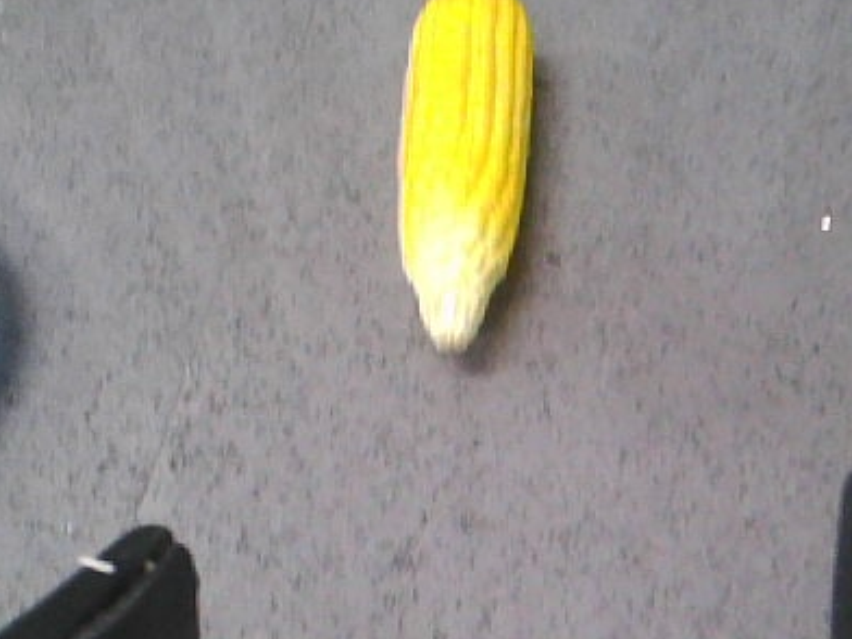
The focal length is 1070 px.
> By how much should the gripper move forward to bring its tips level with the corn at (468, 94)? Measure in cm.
Roughly 30.1 centimeters ahead of the tips.
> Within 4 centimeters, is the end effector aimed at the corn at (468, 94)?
yep
